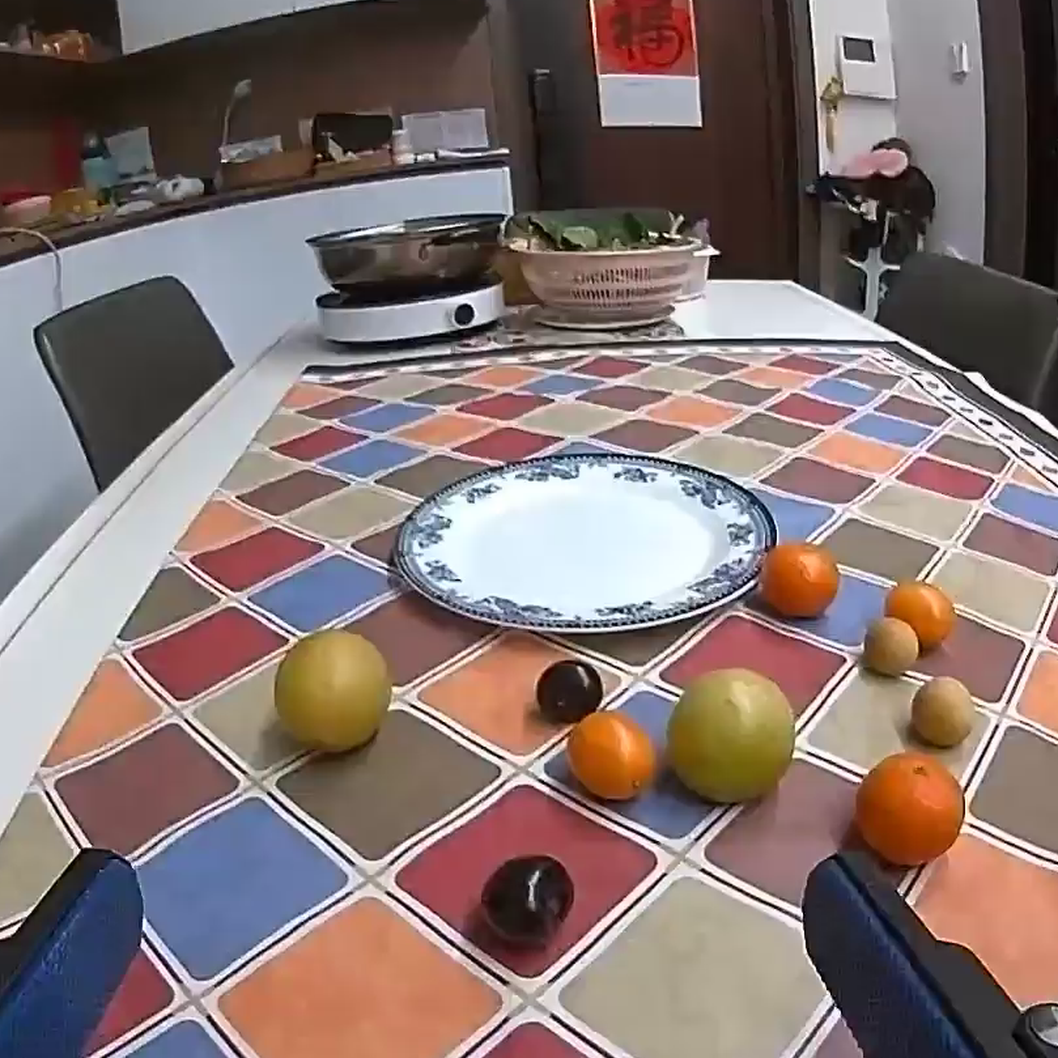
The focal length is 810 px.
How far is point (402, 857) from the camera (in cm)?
28.0
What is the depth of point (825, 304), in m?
1.076
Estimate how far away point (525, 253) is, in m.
0.906
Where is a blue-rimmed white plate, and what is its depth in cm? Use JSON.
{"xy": [557, 539], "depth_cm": 46.8}
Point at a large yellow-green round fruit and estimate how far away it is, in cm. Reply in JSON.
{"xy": [731, 722], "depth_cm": 26.8}
